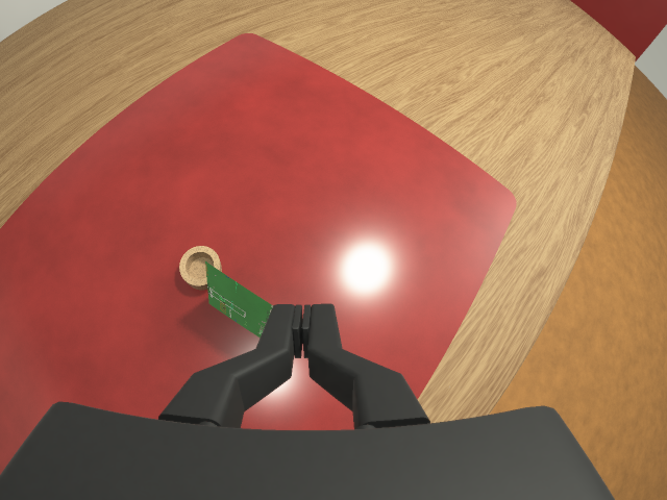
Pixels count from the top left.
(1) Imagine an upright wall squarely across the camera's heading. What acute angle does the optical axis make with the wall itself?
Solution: 25 deg.
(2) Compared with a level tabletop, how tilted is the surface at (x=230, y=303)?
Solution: 76 deg.
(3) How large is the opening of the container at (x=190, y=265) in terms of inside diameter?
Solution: 21 mm.
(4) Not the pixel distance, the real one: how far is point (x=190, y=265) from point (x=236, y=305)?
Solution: 59 mm.
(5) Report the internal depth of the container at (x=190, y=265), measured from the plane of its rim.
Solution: 10 mm.
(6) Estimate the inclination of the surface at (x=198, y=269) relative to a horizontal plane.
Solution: 0 deg.
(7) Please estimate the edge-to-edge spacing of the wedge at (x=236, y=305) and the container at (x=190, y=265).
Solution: 4 mm.
